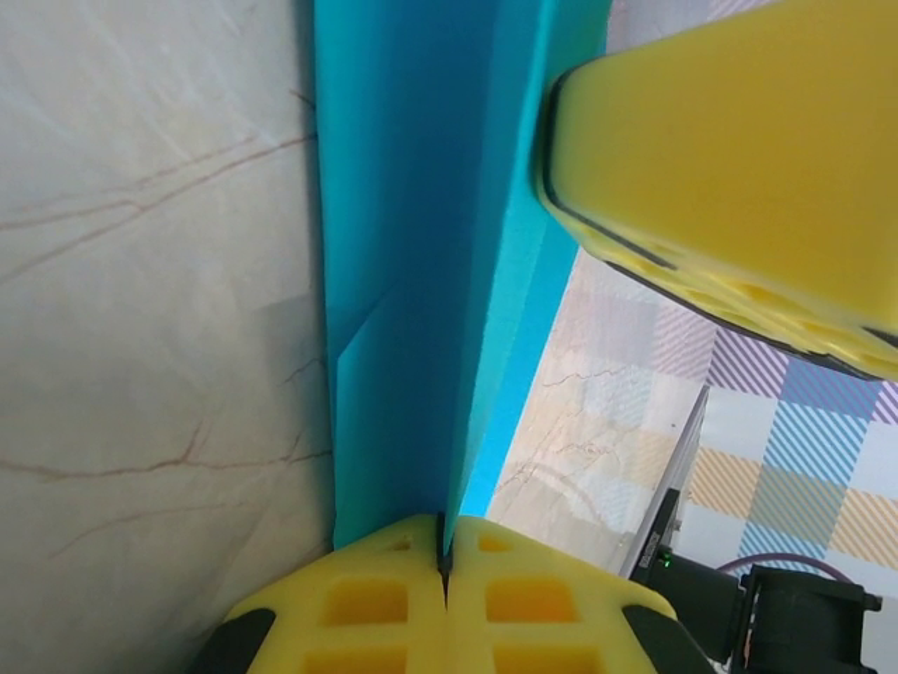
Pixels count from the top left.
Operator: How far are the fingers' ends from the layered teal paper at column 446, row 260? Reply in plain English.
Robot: Around 52 millimeters to the layered teal paper.
